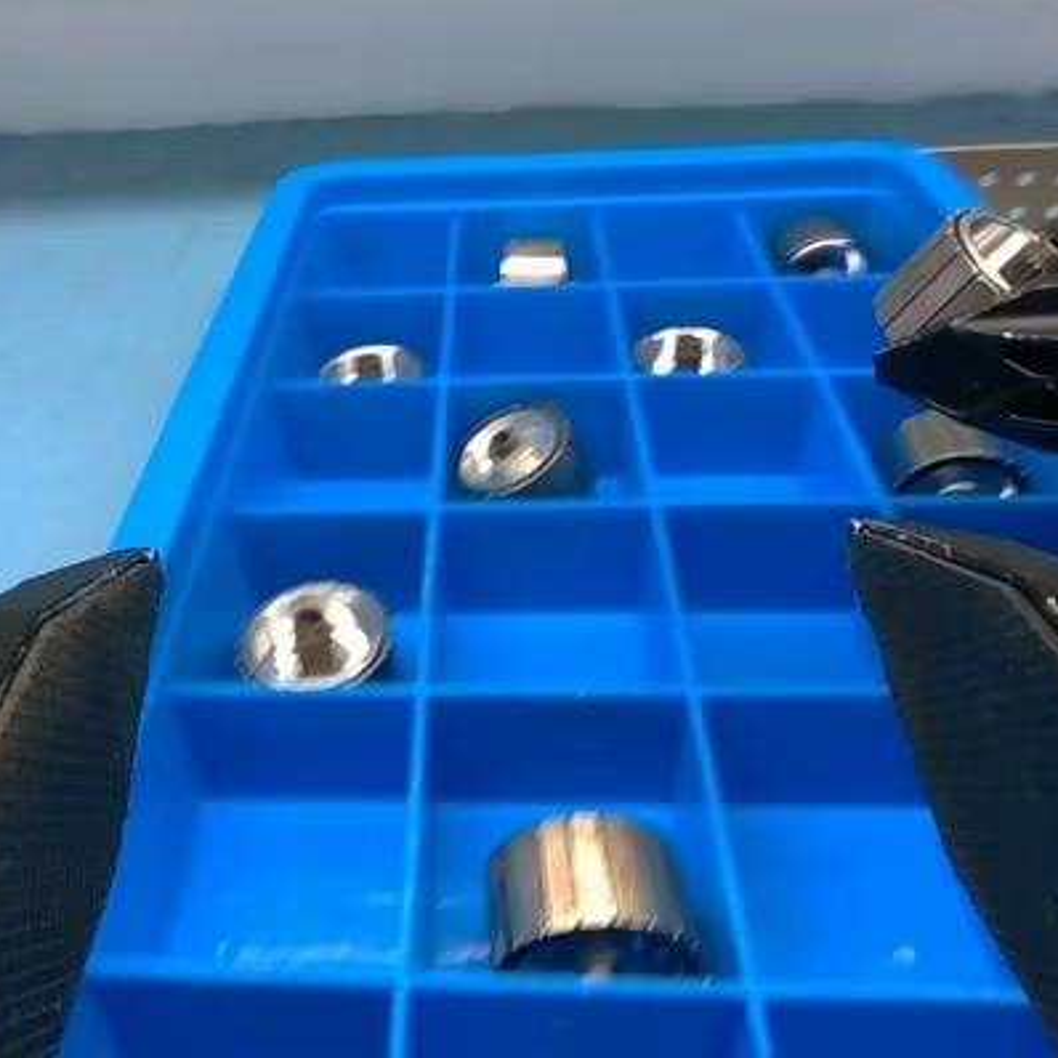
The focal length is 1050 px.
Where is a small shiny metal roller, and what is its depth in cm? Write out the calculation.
Position in the image: (317, 634)
Edges: (243, 636), (392, 636)
Size in pixels = 392 − 243 = 149 px
Actual size ≈ 3.2 cm
Distance = focal length × actual size / size in pixels = 1050 × 3.2 / 149 = 22.6 cm
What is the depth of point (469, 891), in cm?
20.0
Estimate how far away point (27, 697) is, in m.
0.072
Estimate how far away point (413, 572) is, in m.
0.253
